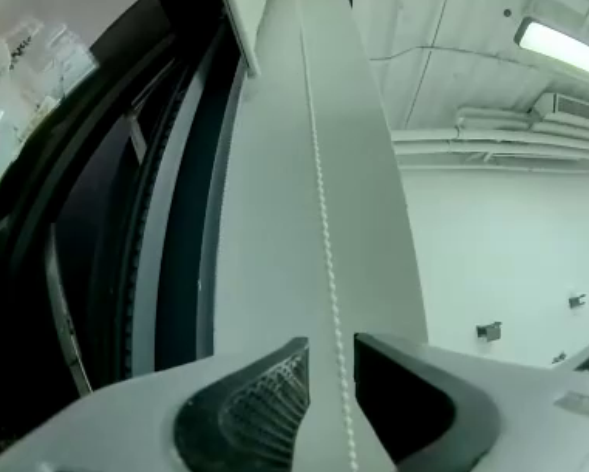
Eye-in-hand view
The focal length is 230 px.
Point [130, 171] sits 26.9 cm from the camera.
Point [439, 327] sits 147.1 cm from the camera.
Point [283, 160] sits 29.4 cm from the camera.
